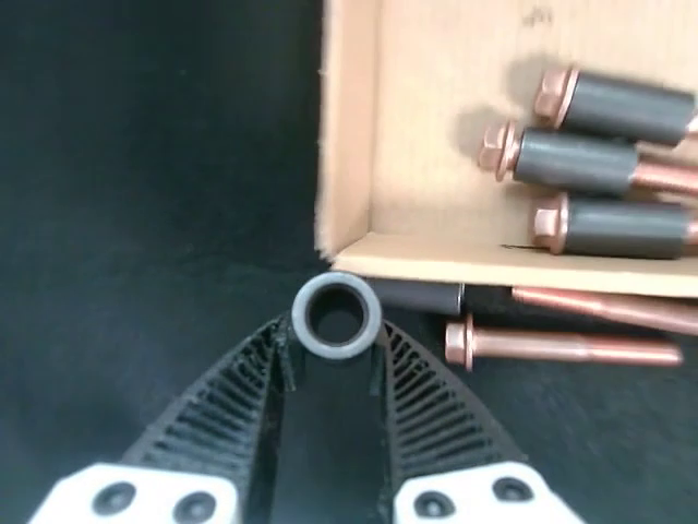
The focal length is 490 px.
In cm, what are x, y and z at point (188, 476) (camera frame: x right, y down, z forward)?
(-2.8, 3.4, 7.8)

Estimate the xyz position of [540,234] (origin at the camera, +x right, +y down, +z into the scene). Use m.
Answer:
(0.062, -0.010, 0.170)

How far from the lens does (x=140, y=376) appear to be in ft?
0.814

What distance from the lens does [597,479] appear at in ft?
0.639

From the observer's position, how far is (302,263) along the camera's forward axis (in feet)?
0.703

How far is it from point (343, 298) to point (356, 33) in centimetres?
9.9

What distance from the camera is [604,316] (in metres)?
0.175

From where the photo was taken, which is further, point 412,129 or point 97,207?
point 97,207

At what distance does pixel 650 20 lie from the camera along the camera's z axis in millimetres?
162

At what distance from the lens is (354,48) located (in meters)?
0.168

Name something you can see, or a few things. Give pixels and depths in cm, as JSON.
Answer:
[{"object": "cardboard box", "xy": [347, 132], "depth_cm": 16.8}, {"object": "grey sleeve", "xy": [338, 313], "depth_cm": 12.5}, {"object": "black cloth", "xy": [141, 164], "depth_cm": 22.8}, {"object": "bare copper bolt", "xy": [568, 350], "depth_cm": 18.0}]

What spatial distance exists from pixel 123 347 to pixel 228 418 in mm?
180

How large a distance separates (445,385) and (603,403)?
0.117 meters

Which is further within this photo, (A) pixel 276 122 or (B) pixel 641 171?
(A) pixel 276 122

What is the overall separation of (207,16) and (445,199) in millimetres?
126

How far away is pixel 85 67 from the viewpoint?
0.747 ft

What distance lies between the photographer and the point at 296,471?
0.762ft

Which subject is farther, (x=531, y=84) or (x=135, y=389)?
(x=135, y=389)
